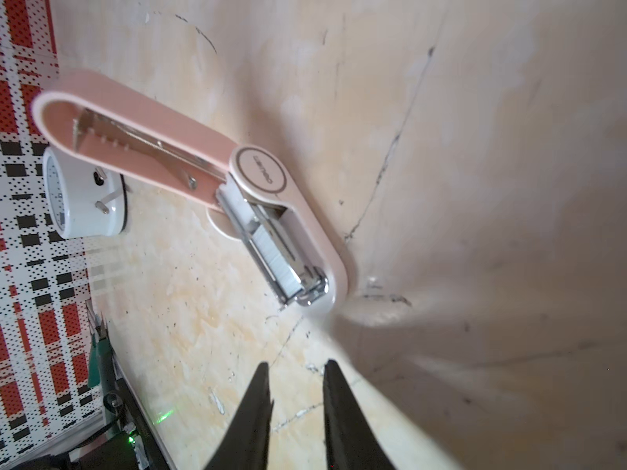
From this vantage point, how far off is pixel <511, 258>? Report lengths in cm. A rough figure will do. Tell me briefly. Roughly 7 cm.
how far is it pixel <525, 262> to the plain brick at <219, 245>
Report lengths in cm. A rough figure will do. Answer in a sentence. No plain brick in view, so I can't say.
